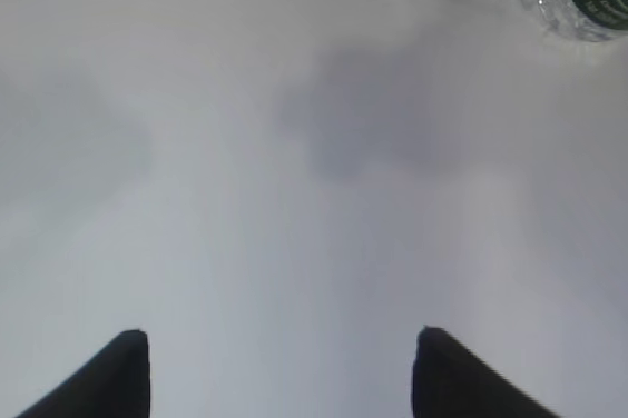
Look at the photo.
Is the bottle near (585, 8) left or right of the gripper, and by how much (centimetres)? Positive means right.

14.1

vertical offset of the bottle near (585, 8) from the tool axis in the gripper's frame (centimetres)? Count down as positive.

-7.4

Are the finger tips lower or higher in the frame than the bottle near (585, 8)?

lower

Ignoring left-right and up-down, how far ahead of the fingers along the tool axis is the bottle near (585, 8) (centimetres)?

17.2

